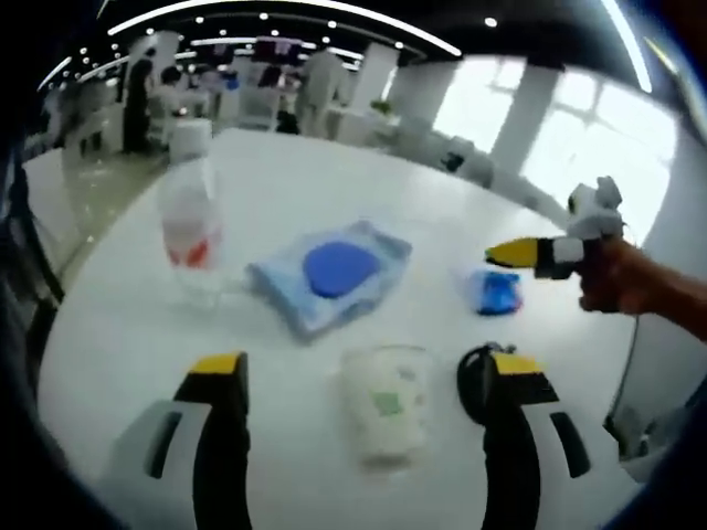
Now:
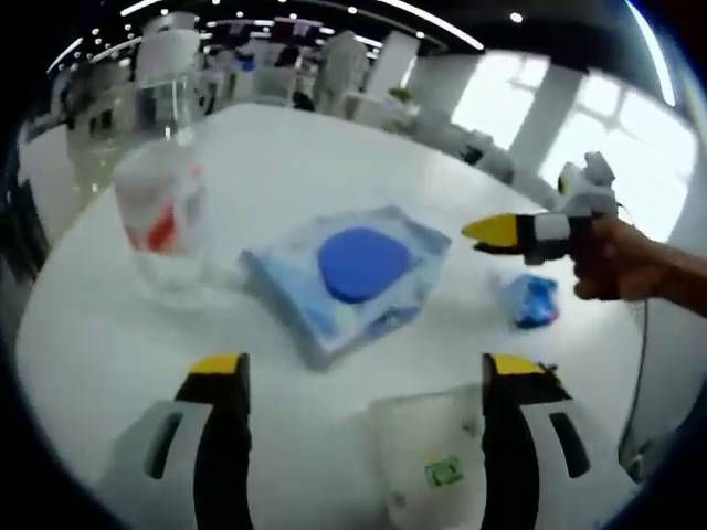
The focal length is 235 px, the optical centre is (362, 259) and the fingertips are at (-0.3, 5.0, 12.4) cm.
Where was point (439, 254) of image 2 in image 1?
[400, 259]
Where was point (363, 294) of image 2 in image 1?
[338, 291]
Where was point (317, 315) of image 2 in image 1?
[303, 307]
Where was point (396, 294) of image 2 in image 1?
[364, 290]
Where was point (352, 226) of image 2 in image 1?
[331, 240]
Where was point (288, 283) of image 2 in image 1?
[282, 285]
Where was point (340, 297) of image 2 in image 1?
[321, 294]
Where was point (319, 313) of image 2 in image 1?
[305, 305]
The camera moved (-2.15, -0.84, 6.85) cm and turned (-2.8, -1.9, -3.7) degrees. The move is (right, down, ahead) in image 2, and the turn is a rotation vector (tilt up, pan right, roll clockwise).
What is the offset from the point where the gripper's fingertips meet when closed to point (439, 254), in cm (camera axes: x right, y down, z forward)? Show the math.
Same point in image 1: (400, 259)
Lens distortion: small
Without the rotation = (400, 259) rotated by (2.8, 1.9, 3.7) degrees = (408, 250)
Shift in x = 408 − 439 = -31 px
Pixels from centre = 408 − 362 = 46 px
Depth = (focal length × move right − pixels from centre × move ahead) / shift = (235 × (-2.15) − 46 × 6.85) / (-31) = (-505.25 − 315.1) / (-31) = -820.35 / (-31) = 26.5 cm
Right of the camera ≈ 8.9 cm
Down from the camera ≈ -0.6 cm
Offset = (right, down, depth) − fingertips = (8.9, -0.6, 26.5) − (-0.3, 5.0, 12.4) = (9.2, -5.6, 14.1) cm
If I closed now, would that point be between the fingertips? no
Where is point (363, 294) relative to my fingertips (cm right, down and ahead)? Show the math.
Same point in image 1: (338, 291)
Lens distortion: small
Without the rotation = (338, 291) rotated by (2.8, 1.9, 3.7) degrees = (344, 278)
Shift in x = 344 − 363 = -19 px
Pixels from centre = 344 − 362 = -18 px
Depth = (focal length × move right − pixels from centre × move ahead) / shift = (235 × (-2.15) − (-18) × 6.85) / (-19) = (-505.25 − (-123.3)) / (-19) = -381.95 / (-19) = 20.1 cm
Right of the camera = (x − centre x) × depth / focal length = (363 − 362) × 20.1 / 235 = 0.1 cm
Down from the camera = (y − centre y) × depth / focal length = (294 − 259) × 20.1 / 235 = 3.0 cm
Offset = (right, down, depth) − fingertips = (0.1, 3.0, 20.1) − (-0.3, 5.0, 12.4) = (0.4, -2.0, 7.7) cm
If I closed now, would that point be between the fingertips? no
